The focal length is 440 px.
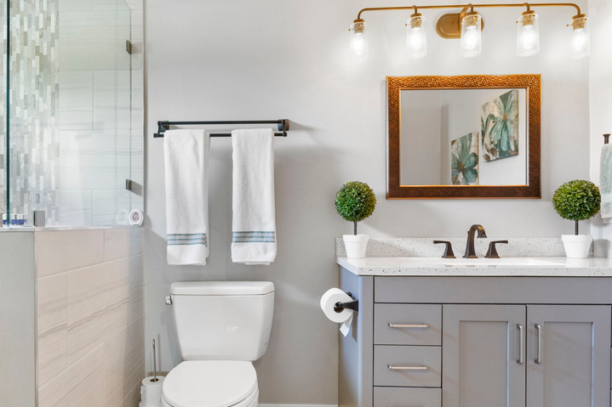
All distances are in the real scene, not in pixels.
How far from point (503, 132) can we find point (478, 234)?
0.51 m

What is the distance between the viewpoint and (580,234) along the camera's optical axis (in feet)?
7.40

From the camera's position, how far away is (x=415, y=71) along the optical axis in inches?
87.2

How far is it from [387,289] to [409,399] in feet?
1.33

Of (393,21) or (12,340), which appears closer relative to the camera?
(12,340)

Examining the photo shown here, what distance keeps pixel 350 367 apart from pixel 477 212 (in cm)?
97

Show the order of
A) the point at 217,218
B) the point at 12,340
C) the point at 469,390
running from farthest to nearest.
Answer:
the point at 217,218
the point at 469,390
the point at 12,340

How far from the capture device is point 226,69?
2.15 m

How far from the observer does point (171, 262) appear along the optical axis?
1893 mm

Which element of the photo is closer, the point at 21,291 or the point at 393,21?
the point at 21,291

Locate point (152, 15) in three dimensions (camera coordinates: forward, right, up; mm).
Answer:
(2145, -758, 921)

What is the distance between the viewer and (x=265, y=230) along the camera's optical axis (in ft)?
6.38

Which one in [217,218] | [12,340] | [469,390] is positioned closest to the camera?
[12,340]

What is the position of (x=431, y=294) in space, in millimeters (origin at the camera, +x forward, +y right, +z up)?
(1626, 446, -331)

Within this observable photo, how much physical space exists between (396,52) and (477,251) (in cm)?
102

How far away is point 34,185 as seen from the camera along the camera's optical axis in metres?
1.23

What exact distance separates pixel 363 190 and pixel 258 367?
0.99m

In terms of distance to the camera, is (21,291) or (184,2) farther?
(184,2)

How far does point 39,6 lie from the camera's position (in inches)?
51.7

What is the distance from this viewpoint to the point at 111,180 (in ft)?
5.84

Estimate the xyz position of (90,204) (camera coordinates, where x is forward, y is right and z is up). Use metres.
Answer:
(1.58, -0.81, 0.00)

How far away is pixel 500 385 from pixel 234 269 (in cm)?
119

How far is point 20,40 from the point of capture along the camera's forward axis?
1203 millimetres
